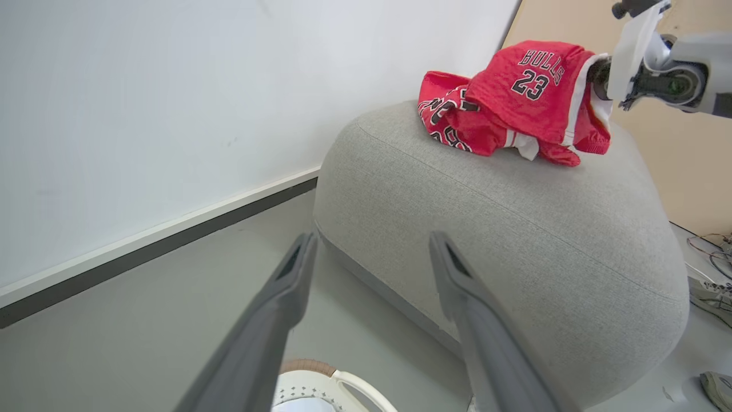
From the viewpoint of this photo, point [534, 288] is 339 millimetres away.
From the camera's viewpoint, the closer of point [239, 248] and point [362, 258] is point [362, 258].
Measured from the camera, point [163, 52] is 378 millimetres away.
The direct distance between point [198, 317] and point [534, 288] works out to 525 millimetres.
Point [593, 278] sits 315 millimetres from the camera.
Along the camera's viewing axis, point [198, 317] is 475 millimetres out.
